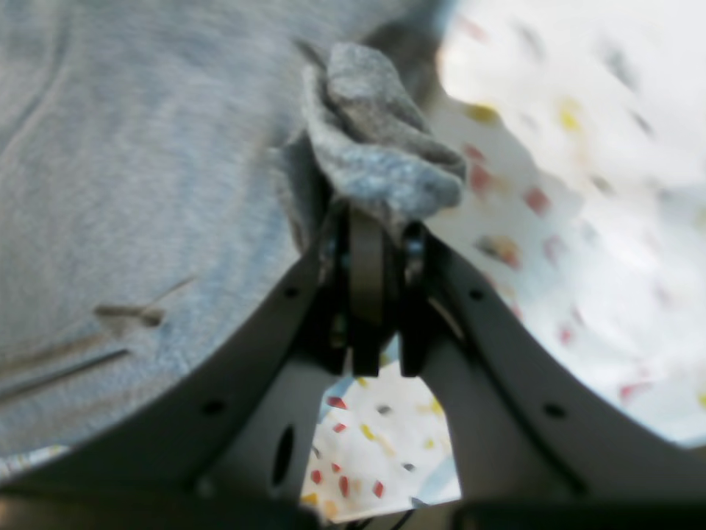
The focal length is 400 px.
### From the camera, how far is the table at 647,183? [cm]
15.2cm

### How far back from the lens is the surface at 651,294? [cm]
16.1cm

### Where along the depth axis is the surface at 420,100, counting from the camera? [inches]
7.1in

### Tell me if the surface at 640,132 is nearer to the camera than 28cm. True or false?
True

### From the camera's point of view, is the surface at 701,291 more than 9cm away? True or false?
True

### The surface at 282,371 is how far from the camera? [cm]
6.8cm

